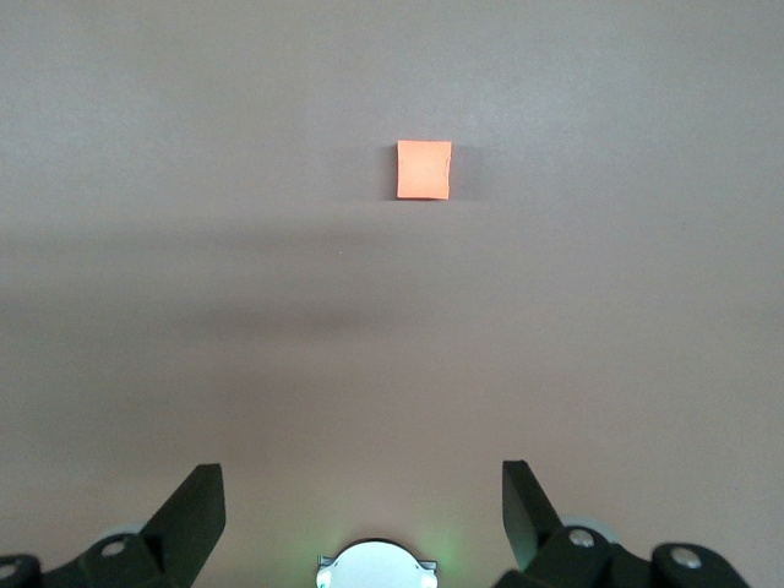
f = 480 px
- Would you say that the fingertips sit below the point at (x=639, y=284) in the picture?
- Yes.
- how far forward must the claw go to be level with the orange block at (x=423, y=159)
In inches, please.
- 15.6 inches.
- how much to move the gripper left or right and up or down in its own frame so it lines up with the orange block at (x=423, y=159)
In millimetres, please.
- 46 millimetres right, 169 millimetres up.
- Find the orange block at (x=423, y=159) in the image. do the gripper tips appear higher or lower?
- Lower.
